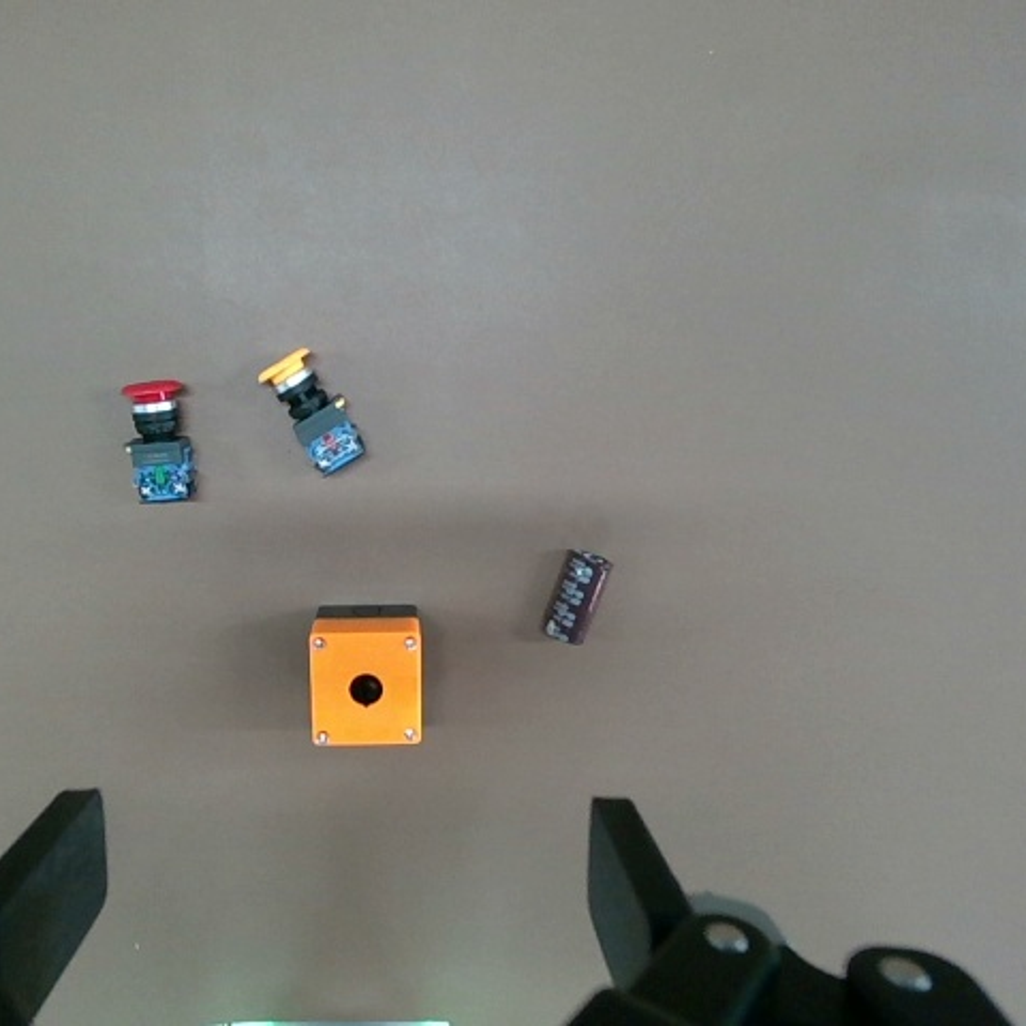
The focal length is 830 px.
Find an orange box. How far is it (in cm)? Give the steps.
Pixel: (364, 646)
Edge pixels: (311, 675), (422, 675)
Size in the image = 422 - 311 = 111 px
Actual size: about 7.2 cm
Distance from the camera = focal length * actual size / size in the image = 830 * 7.2 / 111 = 53.8 cm
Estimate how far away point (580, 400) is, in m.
0.57
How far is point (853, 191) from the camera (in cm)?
54.3
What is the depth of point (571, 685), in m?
0.61
